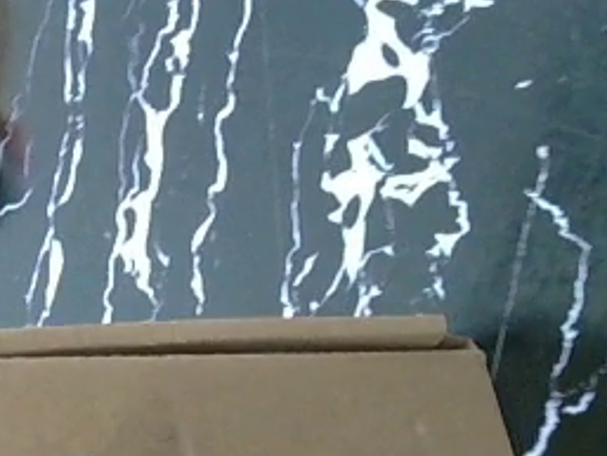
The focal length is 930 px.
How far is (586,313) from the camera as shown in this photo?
21.4 centimetres

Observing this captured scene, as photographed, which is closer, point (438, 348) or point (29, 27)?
point (438, 348)

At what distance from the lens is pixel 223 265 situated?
300 millimetres

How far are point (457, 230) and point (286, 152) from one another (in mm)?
67

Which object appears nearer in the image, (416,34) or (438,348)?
(438,348)

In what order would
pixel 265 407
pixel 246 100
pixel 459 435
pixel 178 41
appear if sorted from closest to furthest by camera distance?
pixel 265 407 → pixel 459 435 → pixel 246 100 → pixel 178 41

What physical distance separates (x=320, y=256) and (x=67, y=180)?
14.5cm

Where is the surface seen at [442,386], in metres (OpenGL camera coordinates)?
(0.032, -0.037, -0.216)

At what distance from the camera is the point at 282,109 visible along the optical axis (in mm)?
290

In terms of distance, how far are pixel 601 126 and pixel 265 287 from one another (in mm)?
110

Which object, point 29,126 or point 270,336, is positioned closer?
point 270,336

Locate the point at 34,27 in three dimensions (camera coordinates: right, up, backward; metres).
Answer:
(-0.117, 0.087, -0.404)

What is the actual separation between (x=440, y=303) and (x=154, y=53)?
0.15 m

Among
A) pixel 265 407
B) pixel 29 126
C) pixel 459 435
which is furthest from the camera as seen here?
pixel 29 126

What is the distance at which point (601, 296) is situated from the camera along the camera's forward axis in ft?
0.70

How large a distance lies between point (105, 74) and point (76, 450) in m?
0.23

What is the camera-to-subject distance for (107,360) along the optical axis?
0.563ft

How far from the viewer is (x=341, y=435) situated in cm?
19.0

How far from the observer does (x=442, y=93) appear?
249 millimetres

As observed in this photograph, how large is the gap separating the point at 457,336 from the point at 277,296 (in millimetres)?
67

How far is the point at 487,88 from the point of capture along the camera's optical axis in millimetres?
240

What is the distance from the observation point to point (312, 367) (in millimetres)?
196

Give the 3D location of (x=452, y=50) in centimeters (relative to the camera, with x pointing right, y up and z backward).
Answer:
(3.7, 4.4, -24.9)
